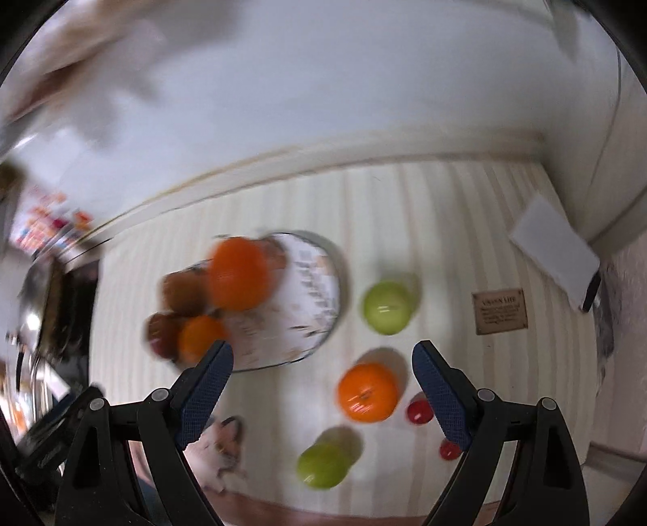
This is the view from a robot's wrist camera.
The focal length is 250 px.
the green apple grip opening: 0.051 m
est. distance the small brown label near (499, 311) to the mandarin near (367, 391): 0.173 m
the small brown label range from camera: 0.230 m
